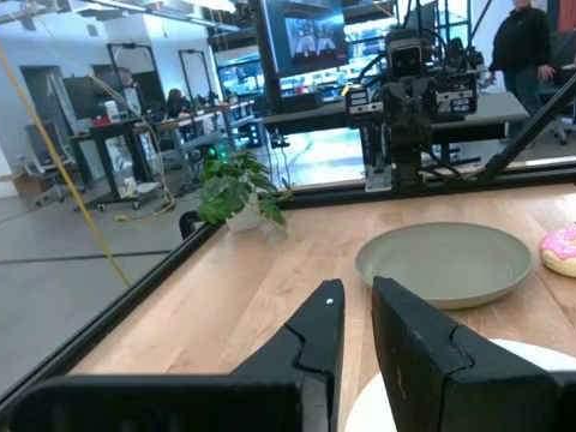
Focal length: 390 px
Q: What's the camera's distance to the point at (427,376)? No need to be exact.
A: 6 cm
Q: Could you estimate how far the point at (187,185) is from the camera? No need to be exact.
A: 425 cm
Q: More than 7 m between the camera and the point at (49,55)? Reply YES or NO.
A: NO
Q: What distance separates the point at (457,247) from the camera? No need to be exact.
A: 49 cm
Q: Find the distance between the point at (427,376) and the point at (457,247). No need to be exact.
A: 47 cm
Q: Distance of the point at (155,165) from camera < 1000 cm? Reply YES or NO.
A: YES
